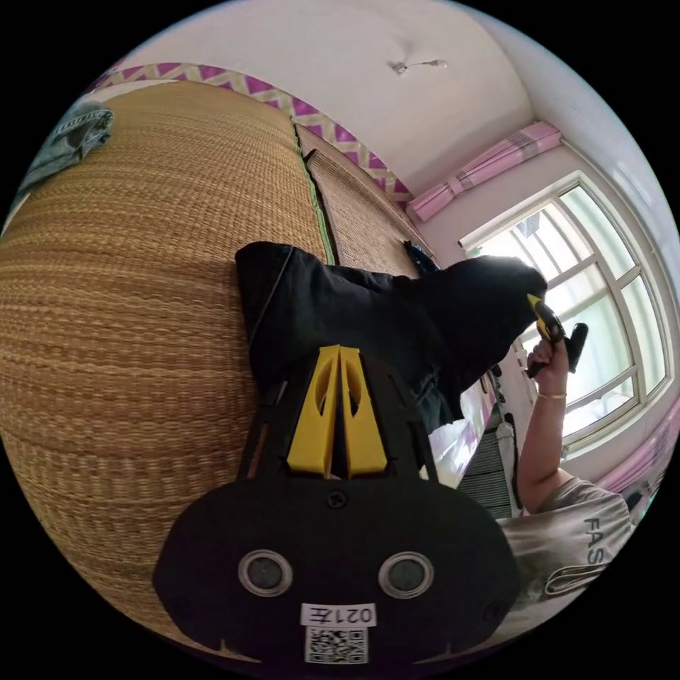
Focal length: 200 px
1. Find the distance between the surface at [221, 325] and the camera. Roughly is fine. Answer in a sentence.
I'd say 0.15 meters.
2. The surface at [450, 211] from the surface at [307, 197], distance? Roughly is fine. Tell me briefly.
Around 2.20 meters, point to point.
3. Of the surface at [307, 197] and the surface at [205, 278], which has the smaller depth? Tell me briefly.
the surface at [205, 278]
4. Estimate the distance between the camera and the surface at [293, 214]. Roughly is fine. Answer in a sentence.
I'd say 0.30 meters.
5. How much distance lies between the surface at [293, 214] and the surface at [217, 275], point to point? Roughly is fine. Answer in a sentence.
It's about 0.21 meters.
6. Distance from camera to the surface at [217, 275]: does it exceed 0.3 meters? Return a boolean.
false
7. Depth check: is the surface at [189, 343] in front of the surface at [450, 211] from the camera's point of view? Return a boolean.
true
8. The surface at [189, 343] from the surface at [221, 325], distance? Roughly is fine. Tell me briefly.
About 0.03 meters, straight-line.
